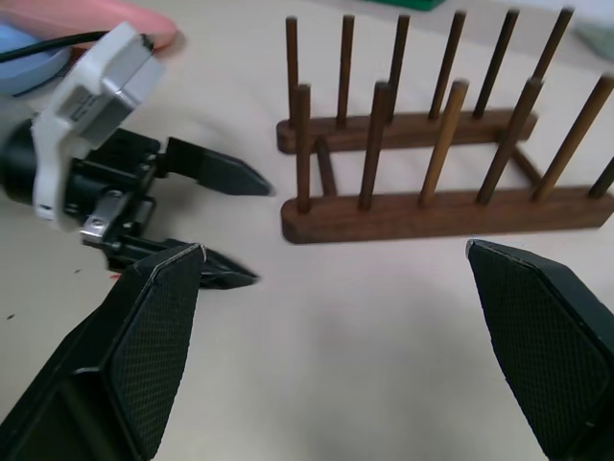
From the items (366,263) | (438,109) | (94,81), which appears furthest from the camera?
(438,109)

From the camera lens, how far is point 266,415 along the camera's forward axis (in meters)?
0.168

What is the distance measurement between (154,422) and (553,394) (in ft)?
0.242

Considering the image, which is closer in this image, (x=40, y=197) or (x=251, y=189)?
(x=40, y=197)

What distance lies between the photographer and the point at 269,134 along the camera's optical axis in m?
0.321

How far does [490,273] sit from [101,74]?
16.2 centimetres

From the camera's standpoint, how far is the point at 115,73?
0.160 m

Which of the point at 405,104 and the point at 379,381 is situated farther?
the point at 405,104

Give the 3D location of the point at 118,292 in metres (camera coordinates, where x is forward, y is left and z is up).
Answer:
(0.069, 0.034, -0.012)

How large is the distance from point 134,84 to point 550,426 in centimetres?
18.6

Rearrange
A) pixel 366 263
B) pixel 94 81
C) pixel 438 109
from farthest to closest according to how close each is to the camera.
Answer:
pixel 438 109, pixel 366 263, pixel 94 81

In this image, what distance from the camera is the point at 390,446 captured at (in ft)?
0.514

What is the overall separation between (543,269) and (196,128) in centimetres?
30.3

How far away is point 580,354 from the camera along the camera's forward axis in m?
0.062

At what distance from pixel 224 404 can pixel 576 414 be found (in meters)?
0.145

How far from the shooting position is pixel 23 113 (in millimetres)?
201

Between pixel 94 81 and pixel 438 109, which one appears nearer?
pixel 94 81

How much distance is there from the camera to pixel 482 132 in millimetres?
303

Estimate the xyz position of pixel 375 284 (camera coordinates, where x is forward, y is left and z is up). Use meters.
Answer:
(0.213, -0.041, -0.031)

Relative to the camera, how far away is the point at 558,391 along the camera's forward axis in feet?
0.219

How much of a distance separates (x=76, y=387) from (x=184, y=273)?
0.036m

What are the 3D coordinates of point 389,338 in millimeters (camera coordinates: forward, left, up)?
(190, -44, -55)

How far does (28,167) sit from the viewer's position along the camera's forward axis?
18.9cm
